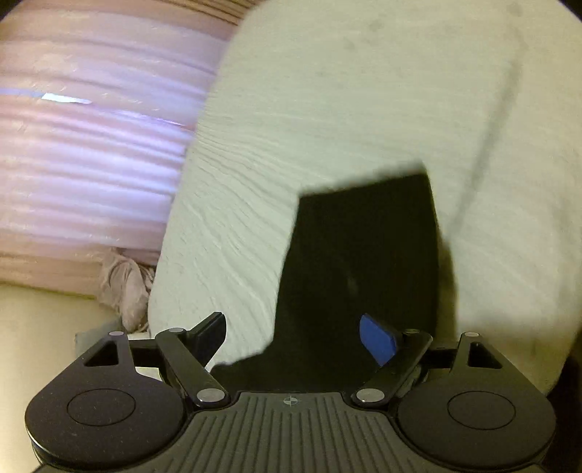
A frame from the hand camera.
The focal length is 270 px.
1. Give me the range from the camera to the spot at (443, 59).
It's 0.164 m away.
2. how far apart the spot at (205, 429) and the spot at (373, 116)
Around 0.265 m.
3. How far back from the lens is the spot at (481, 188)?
I'd say 0.148 m.
